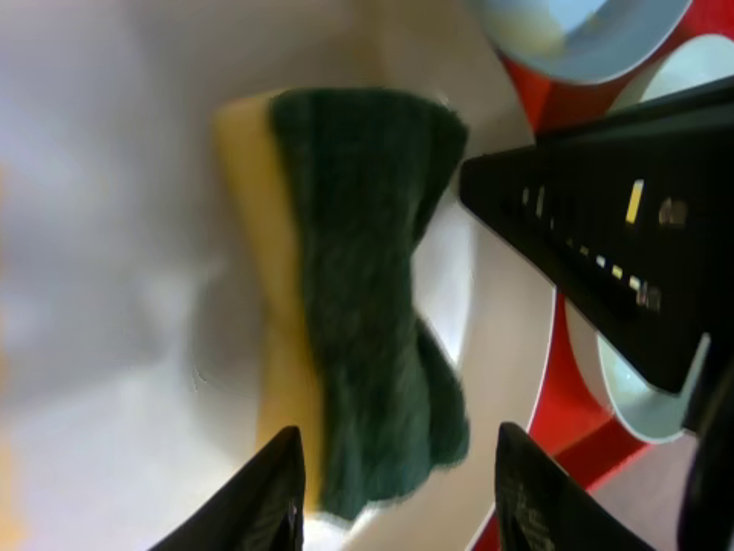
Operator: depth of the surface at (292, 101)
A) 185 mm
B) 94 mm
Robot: B
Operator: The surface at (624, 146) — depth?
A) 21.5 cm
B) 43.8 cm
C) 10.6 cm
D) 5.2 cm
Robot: C
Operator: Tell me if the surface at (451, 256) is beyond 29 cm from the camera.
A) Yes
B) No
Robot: B
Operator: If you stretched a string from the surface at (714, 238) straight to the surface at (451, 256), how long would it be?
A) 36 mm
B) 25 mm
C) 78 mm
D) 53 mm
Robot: C
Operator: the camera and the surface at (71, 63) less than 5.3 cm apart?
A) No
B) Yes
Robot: A
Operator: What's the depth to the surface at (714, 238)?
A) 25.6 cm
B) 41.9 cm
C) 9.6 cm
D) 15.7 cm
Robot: C
